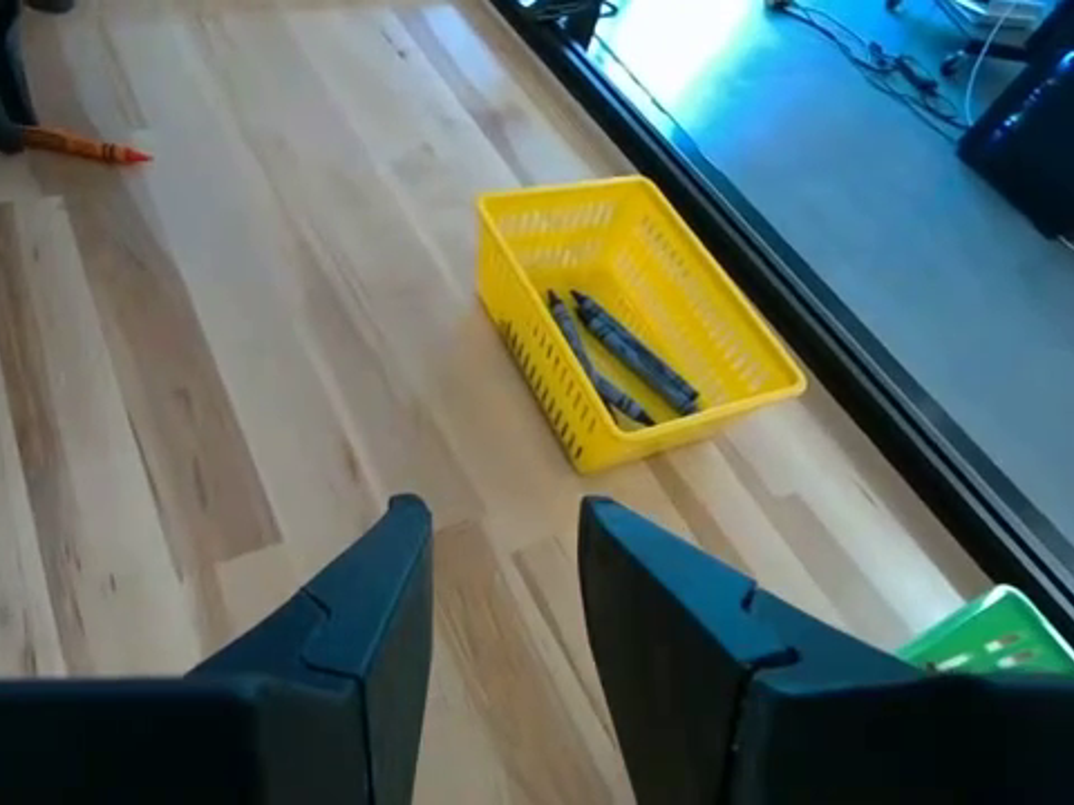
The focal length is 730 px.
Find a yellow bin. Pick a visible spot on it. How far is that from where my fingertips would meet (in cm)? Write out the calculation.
Where the fingertips would meet: at (518, 525), depth ≈ 10.9 cm
Yellow bin: at (641, 318), depth ≈ 41.7 cm
Forward = object depth - fingertip depth = 41.7 - 10.9 = 30.8 cm
Right of the fingertips ≈ 10.0 cm
Down from the fingertips ≈ -6.6 cm
Straight-line distance = √(forward² + right² + down²) = √(30.8² + 10.0² + (-6.6)²) = 33.0 cm
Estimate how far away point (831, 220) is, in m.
2.137
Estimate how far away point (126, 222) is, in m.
0.382
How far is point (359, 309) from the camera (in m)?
0.382
